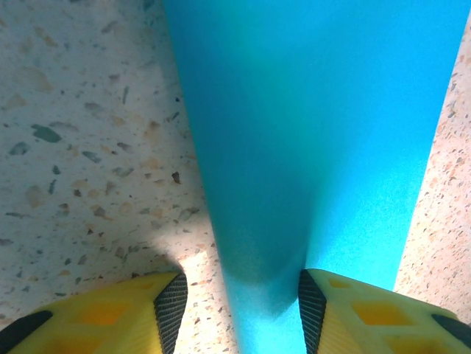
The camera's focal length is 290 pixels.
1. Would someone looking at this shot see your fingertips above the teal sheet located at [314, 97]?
no
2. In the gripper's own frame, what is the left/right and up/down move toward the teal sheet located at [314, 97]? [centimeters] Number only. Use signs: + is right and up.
+2.0, +5.7
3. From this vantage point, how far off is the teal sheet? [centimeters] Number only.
7.6
